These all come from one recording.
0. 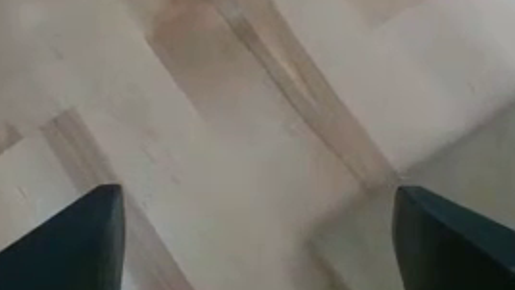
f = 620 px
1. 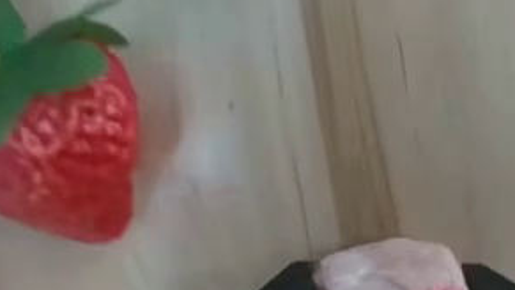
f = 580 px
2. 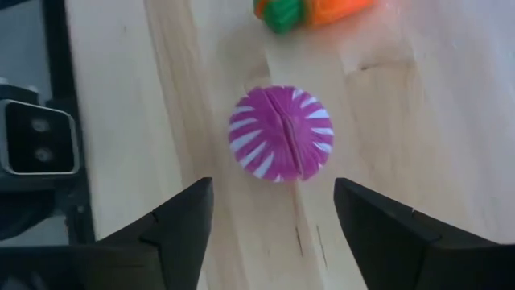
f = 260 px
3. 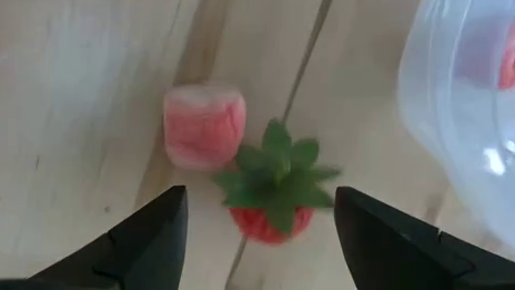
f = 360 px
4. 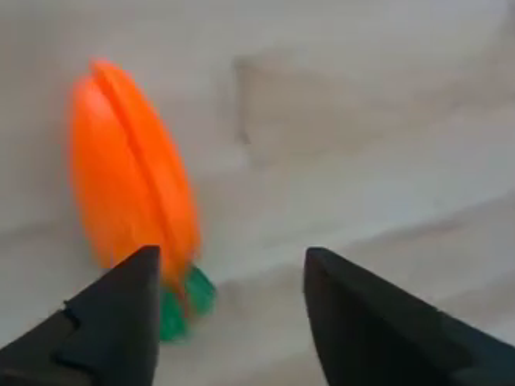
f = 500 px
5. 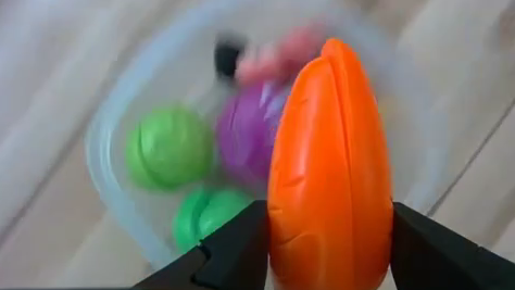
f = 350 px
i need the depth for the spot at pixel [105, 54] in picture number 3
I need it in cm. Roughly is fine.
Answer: 12 cm
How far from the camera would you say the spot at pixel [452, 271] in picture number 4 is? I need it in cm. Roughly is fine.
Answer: 26 cm
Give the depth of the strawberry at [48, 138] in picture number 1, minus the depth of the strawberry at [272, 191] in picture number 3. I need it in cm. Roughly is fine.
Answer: -4 cm
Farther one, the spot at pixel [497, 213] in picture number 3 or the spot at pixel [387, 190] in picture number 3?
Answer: The spot at pixel [387, 190] in picture number 3
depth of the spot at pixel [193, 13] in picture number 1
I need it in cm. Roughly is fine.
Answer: 11 cm
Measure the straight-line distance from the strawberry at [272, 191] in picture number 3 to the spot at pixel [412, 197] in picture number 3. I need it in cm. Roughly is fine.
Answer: 8 cm
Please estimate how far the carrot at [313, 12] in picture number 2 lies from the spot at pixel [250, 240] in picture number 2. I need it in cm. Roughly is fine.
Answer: 14 cm
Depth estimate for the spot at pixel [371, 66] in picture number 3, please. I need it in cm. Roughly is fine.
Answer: 15 cm
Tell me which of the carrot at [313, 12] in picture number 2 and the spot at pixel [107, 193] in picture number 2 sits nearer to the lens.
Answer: The carrot at [313, 12] in picture number 2
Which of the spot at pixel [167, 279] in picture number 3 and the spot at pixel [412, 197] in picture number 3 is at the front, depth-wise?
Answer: The spot at pixel [167, 279] in picture number 3
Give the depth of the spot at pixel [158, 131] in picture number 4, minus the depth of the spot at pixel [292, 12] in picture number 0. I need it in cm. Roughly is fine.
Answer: -14 cm
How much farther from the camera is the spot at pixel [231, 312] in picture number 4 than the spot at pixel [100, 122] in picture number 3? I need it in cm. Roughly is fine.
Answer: 9 cm
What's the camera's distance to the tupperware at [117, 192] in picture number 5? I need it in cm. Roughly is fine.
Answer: 25 cm
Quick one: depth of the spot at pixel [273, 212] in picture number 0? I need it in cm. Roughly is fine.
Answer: 28 cm
